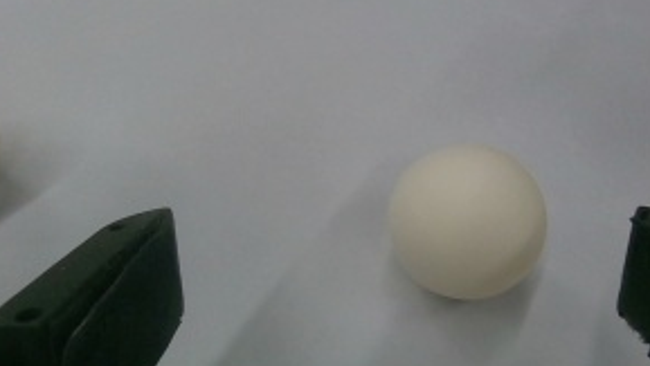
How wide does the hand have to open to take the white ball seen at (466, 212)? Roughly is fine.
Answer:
about 4 cm
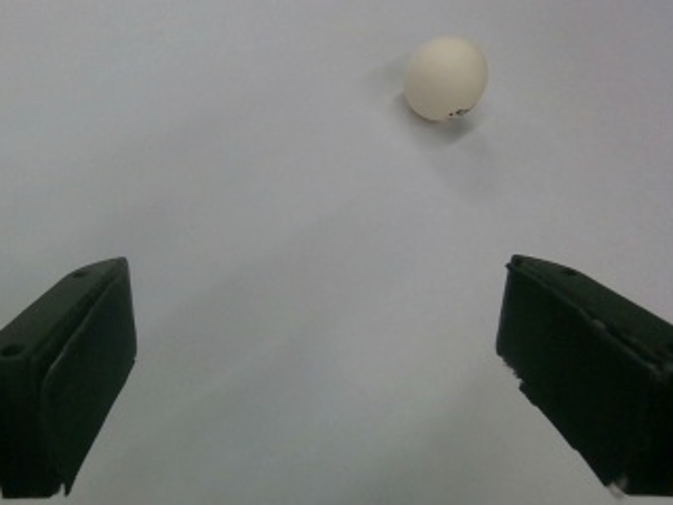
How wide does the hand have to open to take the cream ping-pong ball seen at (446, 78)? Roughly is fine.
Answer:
about 4 cm
